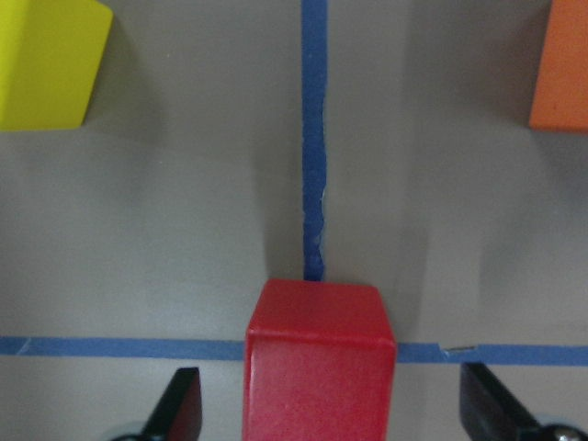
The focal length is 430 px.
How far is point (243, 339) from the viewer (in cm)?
19.4

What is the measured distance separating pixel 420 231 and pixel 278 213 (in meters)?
0.059

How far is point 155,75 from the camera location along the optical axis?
17.1 centimetres

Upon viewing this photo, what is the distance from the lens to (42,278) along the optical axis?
7.66 inches

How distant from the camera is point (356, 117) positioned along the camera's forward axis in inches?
6.67

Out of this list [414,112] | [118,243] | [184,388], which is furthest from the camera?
[118,243]

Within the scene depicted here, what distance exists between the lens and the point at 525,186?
0.170m

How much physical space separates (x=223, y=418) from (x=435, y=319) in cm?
11.0

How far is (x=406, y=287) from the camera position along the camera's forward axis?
0.183m

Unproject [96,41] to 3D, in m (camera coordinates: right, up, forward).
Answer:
(-0.074, 0.067, 0.159)

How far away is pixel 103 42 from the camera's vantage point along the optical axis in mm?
164

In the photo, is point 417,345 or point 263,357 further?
point 417,345

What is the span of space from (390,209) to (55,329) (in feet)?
0.536

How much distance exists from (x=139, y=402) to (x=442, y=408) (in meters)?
0.142

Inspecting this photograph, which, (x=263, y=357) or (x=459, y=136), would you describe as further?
(x=459, y=136)

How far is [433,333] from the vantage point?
18.6 cm

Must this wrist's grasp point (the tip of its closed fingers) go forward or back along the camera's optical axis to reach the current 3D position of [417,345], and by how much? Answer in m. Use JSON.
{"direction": "forward", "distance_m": 0.028}

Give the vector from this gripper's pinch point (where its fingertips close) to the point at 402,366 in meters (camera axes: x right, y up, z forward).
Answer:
(0.036, -0.007, 0.031)

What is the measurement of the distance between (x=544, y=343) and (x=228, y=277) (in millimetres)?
140

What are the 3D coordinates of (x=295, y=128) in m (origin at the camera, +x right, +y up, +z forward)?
(0.000, 0.037, 0.172)

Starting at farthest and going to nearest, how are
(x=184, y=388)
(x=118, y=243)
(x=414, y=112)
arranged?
(x=118, y=243)
(x=414, y=112)
(x=184, y=388)

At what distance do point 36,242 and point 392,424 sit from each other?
18.2cm

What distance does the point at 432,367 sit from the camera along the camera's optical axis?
19.0 centimetres

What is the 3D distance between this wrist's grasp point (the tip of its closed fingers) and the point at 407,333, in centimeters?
4.7

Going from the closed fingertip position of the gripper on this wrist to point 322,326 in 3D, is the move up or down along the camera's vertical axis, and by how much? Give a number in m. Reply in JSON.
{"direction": "up", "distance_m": 0.022}

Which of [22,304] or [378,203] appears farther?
[22,304]

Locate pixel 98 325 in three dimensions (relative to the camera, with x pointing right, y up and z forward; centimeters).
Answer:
(-9.1, -4.9, 19.8)
